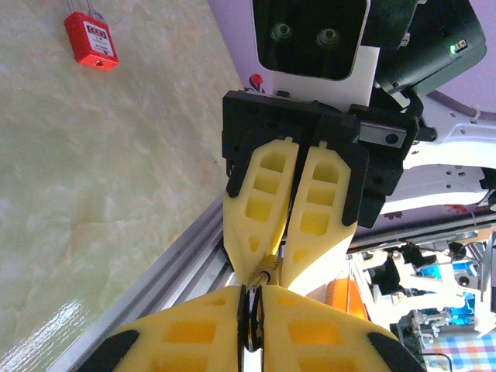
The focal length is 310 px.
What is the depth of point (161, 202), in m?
0.354
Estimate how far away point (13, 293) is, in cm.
20.1
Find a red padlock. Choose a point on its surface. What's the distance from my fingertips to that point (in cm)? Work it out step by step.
Where the fingertips would meet: pixel (251, 281), depth: about 9.5 cm
Red padlock: pixel (90, 38), depth: about 29.9 cm
Ahead = object depth - fingertip depth = 29.9 - 9.5 = 20.4 cm
Right of the fingertips: about -15.7 cm
Down from the fingertips: about -17.6 cm
Distance = sqrt(ahead^2 + right^2 + down^2) = sqrt(20.4^2 + (-15.7)^2 + (-17.6)^2) = 31.2 cm
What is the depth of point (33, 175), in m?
0.234
